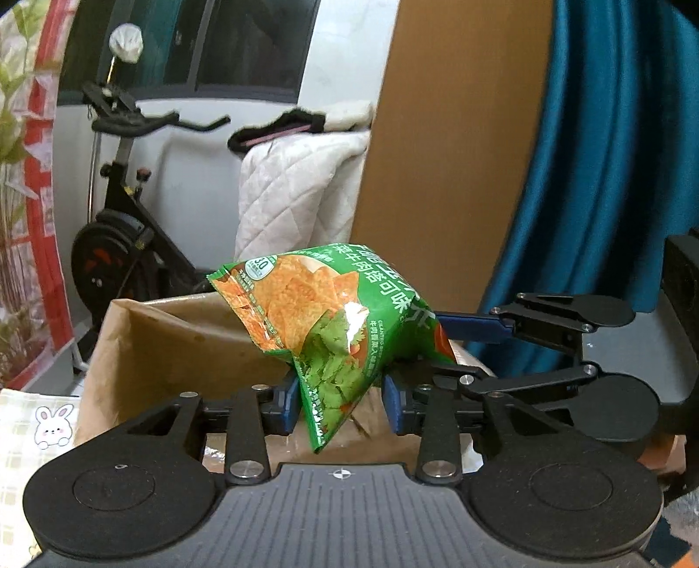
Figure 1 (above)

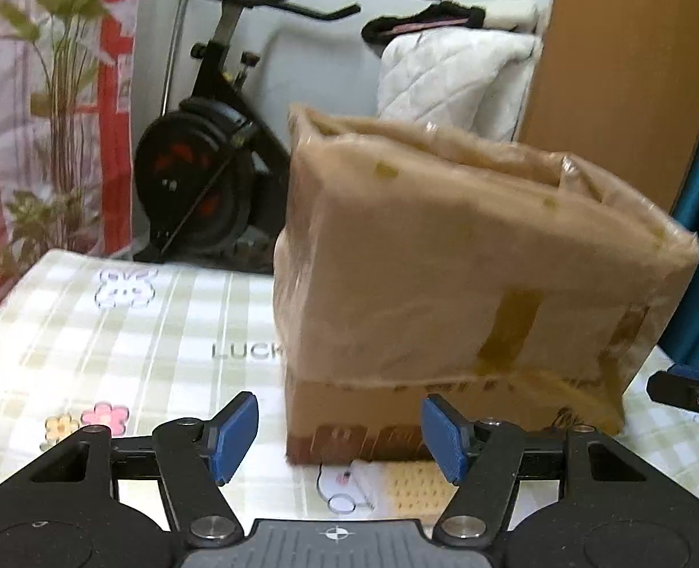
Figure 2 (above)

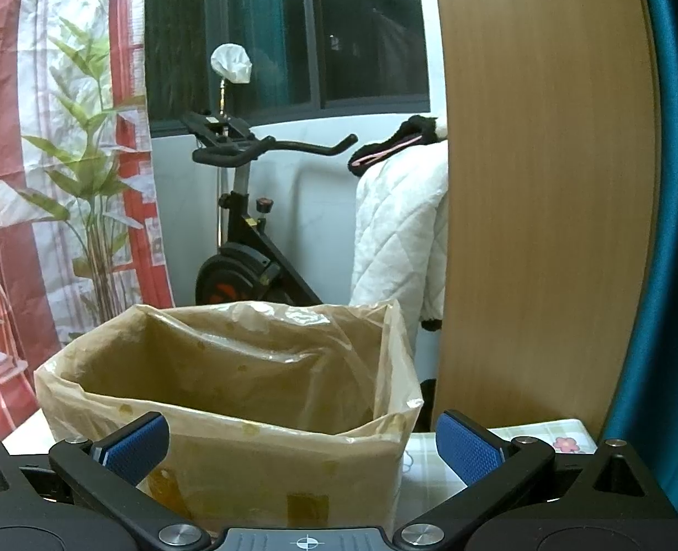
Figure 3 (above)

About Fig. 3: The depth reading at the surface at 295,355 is 16.6 inches.
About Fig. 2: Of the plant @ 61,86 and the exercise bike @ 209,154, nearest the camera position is the plant.
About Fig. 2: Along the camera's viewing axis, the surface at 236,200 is 47.6 inches out.
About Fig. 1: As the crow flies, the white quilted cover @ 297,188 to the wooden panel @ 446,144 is 13.2 inches.
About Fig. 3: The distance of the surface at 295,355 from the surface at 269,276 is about 33.9 inches.
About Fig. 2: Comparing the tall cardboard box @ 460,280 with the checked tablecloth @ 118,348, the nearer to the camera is the tall cardboard box.
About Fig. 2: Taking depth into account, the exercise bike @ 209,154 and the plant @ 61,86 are 20.0 inches apart.
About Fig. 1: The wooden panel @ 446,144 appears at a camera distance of 21.3 inches.
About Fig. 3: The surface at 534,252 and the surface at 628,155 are 7.8 inches apart.
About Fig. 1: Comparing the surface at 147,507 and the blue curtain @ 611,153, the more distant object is the blue curtain @ 611,153.
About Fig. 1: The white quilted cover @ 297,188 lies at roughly 27.7 inches from the camera.
